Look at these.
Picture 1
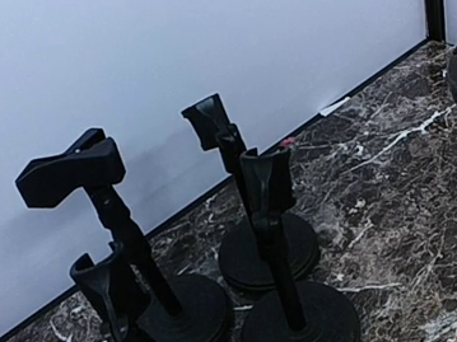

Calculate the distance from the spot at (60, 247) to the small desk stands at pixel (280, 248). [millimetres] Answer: 325
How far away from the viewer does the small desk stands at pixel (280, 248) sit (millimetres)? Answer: 309
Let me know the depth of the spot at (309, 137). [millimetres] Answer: 632
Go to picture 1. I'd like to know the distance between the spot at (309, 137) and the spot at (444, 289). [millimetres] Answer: 316
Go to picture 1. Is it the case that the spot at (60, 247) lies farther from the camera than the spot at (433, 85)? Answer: Nope.
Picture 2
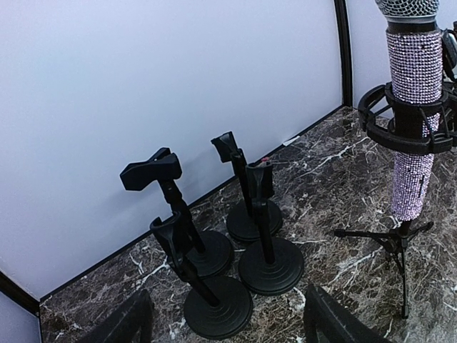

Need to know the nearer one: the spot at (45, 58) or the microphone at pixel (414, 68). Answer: microphone at pixel (414, 68)
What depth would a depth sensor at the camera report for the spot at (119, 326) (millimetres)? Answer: 69
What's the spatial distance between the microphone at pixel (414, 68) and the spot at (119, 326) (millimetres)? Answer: 206
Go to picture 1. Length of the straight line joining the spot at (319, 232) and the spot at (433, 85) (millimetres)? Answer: 353
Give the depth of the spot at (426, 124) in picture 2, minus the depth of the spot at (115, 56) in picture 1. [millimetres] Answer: -347
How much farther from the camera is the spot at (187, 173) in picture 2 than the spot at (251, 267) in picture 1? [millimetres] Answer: 112
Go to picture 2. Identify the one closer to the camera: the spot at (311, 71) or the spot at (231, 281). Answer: spot at (231, 281)
